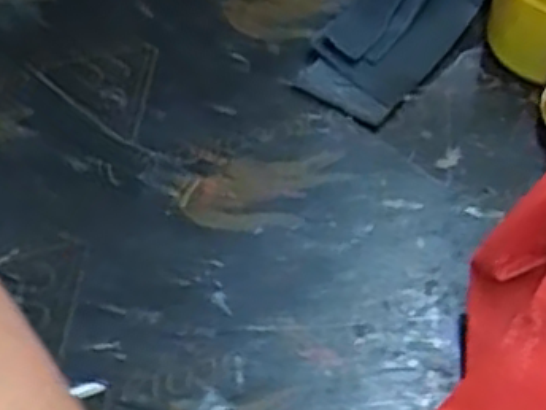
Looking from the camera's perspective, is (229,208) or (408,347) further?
(229,208)

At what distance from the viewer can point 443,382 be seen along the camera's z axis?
494 mm

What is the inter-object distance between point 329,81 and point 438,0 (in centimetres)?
10.4

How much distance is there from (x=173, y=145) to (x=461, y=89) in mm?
199

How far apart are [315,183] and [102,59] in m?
0.175

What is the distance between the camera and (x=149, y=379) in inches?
19.55

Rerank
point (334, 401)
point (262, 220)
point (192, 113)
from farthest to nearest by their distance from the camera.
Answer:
point (192, 113), point (262, 220), point (334, 401)

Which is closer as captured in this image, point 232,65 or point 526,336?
point 526,336

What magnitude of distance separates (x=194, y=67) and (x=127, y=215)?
135mm

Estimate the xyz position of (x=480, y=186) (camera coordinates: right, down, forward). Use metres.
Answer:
(0.128, -0.011, 0.581)

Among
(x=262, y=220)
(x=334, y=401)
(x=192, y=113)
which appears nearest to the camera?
(x=334, y=401)

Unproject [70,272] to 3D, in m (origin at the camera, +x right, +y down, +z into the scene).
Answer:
(-0.111, 0.037, 0.539)

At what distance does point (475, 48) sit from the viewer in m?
0.644

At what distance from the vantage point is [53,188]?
1.894 feet

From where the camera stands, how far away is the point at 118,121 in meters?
0.622

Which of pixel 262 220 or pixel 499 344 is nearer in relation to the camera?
pixel 499 344

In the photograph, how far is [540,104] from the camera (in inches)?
23.46

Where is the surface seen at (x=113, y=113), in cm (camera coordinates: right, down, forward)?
(-10.2, -5.9, 62.7)

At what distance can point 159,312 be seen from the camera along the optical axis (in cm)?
52.7

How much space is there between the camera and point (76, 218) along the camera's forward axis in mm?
563

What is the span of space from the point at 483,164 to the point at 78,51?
11.01 inches

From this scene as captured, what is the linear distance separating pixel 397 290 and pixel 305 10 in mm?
240

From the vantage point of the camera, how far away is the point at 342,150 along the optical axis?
1.982ft
